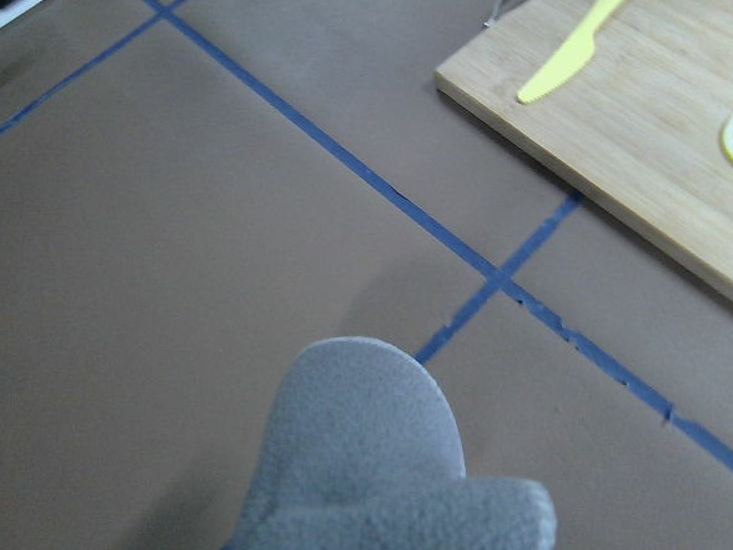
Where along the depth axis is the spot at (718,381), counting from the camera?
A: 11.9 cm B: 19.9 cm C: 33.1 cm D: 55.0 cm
C: 33.1 cm
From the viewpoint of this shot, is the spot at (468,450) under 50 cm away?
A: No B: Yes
B: Yes
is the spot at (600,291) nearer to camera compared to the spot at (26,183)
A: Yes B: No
A: Yes
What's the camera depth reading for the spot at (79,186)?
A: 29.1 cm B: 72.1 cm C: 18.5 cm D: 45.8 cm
D: 45.8 cm
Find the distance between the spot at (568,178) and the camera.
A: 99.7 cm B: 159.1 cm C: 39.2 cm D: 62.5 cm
C: 39.2 cm
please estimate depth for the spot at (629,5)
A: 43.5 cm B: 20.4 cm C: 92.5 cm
A: 43.5 cm
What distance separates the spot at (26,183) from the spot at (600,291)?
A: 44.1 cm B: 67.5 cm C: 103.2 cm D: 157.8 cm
A: 44.1 cm
